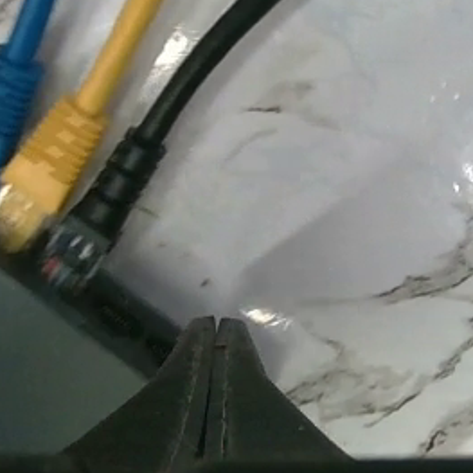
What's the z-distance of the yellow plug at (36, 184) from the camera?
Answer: Depth: 14.1 centimeters.
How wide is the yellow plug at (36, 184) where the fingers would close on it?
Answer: Maybe 1.3 centimeters.
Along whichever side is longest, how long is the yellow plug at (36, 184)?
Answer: Probably 3.3 centimeters.
